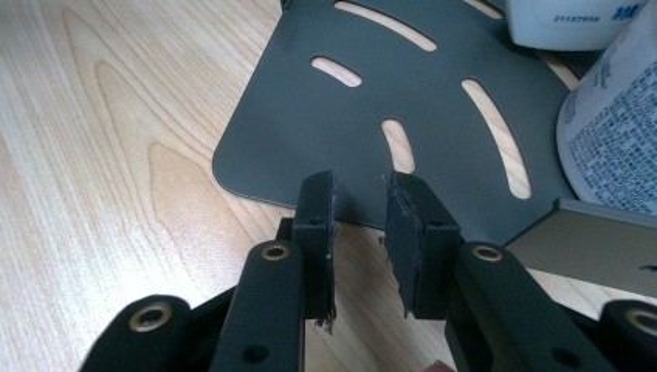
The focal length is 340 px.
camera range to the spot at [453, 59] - 15 cm.
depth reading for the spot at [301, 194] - 9 cm.
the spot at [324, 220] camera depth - 7 cm.
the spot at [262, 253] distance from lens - 7 cm.
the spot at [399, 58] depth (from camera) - 15 cm.
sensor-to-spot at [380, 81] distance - 14 cm.
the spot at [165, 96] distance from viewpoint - 14 cm.
